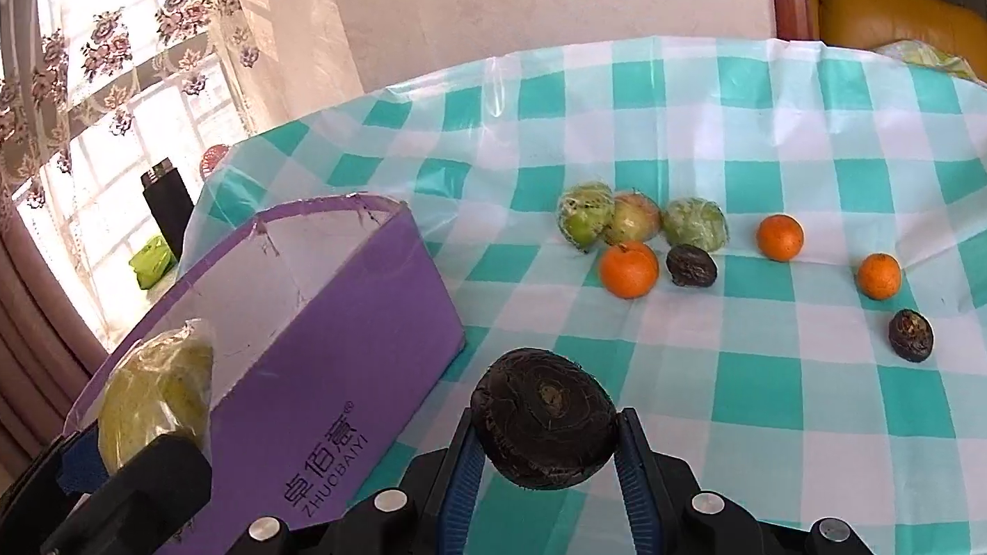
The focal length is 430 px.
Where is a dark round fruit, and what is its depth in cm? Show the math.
Location: (544, 421)
Edges: (489, 368), (593, 472)
Size in the image = sqrt((593 - 489)**2 + (472 - 368)**2) = 147 px
Actual size ~ 4.1 cm
Distance from the camera = focal length * actual size / size in the image = 430 * 4.1 / 147 = 12.0 cm
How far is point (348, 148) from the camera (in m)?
0.474
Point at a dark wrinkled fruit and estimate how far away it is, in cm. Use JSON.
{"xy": [691, 267], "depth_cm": 30.4}
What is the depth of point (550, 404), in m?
0.113
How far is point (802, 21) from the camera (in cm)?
51.7
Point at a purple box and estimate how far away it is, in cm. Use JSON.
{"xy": [327, 308], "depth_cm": 20.1}
